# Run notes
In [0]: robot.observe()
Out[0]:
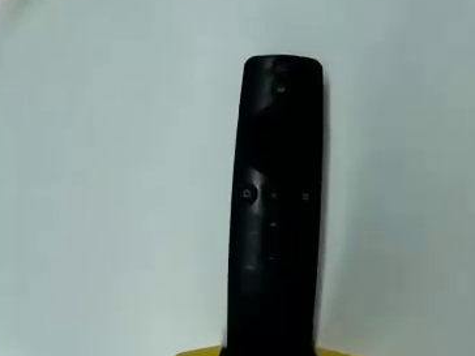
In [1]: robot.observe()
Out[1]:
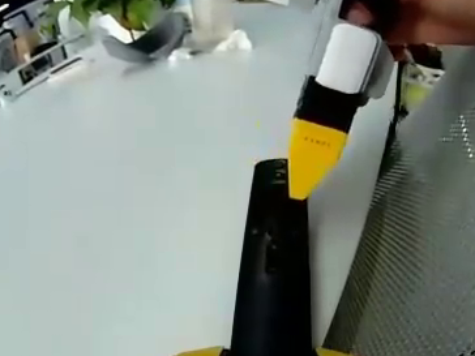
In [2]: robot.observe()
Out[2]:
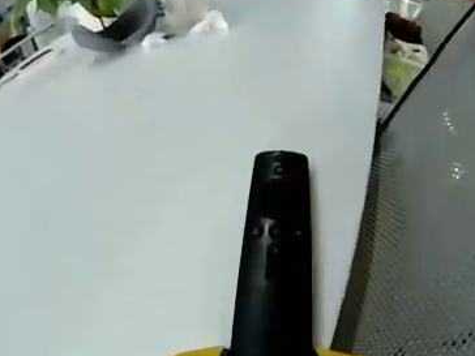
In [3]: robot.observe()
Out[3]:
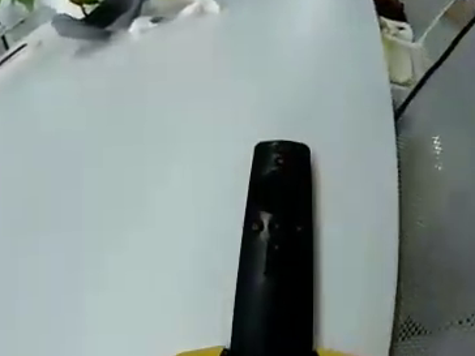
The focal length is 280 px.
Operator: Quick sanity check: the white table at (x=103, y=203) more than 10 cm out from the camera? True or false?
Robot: true
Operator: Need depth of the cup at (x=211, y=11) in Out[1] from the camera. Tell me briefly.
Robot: Approximately 46.9 cm.
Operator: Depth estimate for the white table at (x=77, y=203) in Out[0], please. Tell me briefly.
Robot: 15.0 cm, roughly.
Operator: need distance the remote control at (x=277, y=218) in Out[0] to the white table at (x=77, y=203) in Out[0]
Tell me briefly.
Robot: Roughly 12.3 cm in a straight line.
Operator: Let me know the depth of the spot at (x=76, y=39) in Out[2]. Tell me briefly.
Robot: 39.4 cm from the camera.
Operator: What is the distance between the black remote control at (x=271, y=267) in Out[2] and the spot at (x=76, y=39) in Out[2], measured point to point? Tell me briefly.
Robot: They're about 51.3 cm apart.
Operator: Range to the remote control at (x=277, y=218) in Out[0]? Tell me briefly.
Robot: Approximately 10.6 cm.
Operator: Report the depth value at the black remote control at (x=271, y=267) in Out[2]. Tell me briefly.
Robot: Close to 11.5 cm.
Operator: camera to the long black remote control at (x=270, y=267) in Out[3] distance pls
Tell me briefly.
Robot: It's about 11.5 cm away.
